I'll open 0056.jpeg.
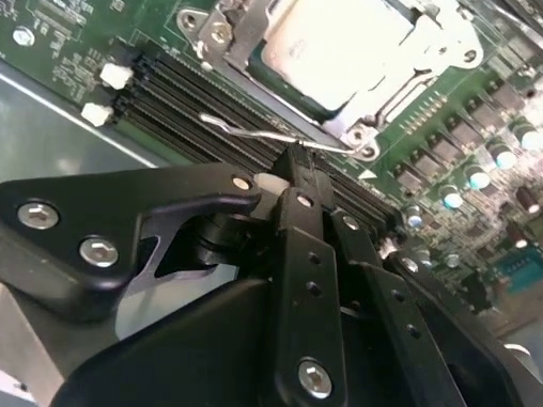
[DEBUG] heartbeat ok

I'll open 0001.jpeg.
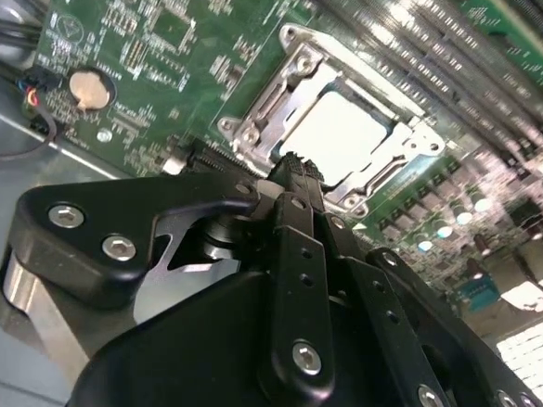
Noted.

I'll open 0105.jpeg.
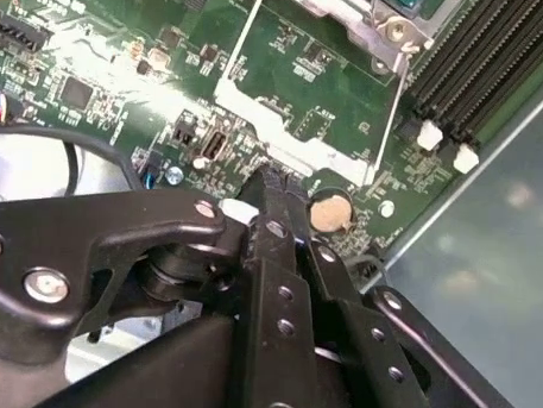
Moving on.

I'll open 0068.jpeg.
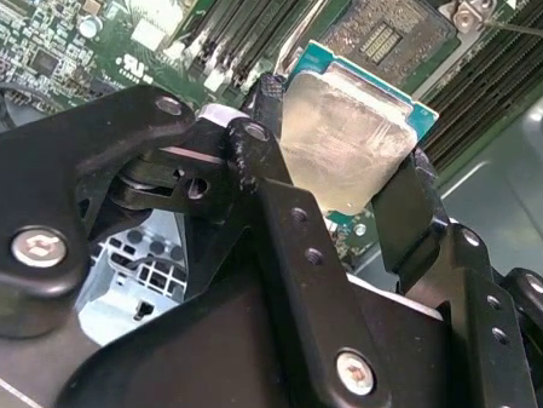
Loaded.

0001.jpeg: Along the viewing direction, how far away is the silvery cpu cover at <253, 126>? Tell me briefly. Approximately 18.7 centimetres.
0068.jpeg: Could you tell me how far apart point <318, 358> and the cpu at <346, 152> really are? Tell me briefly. Straight line: 9.0 centimetres.
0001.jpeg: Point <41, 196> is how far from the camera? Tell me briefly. I'd say 7.2 centimetres.
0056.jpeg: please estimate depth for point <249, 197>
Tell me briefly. Maybe 10.9 centimetres.
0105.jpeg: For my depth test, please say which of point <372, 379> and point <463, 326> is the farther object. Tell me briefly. Farther: point <463, 326>
